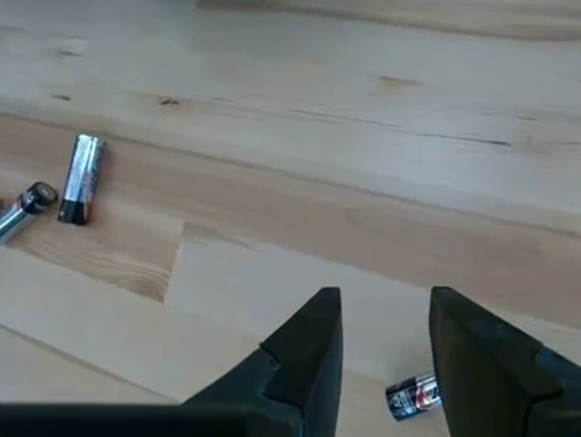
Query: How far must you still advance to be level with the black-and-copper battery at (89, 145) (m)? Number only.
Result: 0.160
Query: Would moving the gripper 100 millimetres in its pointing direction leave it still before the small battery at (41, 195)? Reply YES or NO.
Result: YES.
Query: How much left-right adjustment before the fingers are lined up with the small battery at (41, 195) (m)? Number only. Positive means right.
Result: -0.175
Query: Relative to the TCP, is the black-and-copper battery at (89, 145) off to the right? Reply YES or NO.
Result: NO.
